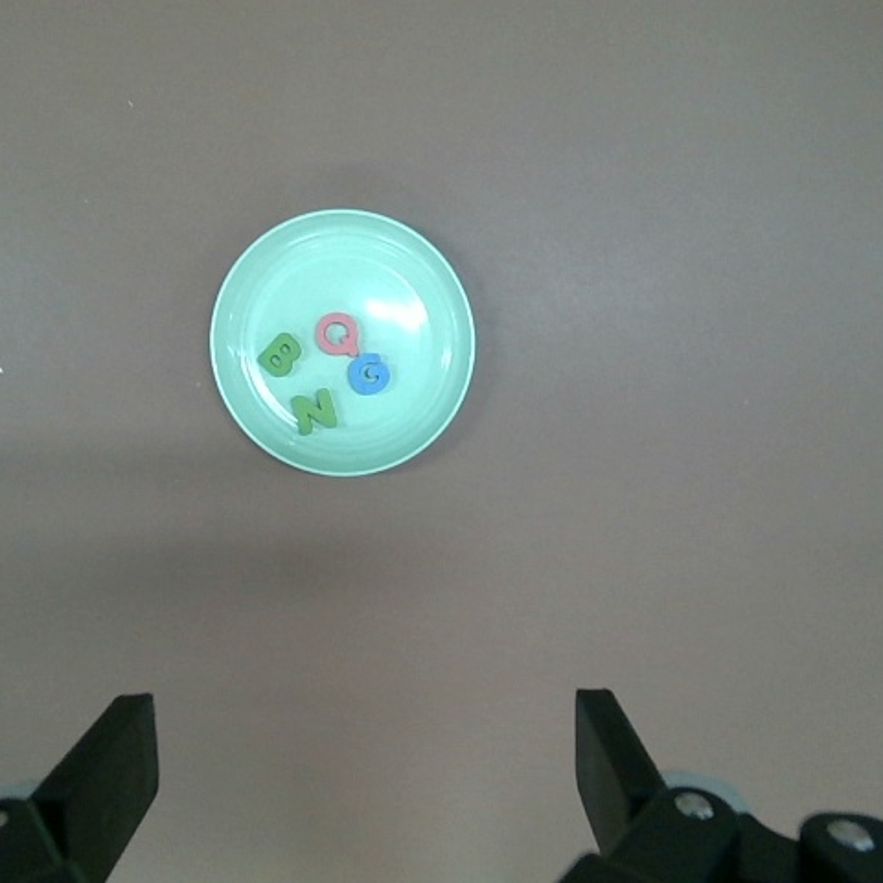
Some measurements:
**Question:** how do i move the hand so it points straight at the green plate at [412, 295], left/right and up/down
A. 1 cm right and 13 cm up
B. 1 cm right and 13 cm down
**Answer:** A.

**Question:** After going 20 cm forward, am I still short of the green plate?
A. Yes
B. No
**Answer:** A.

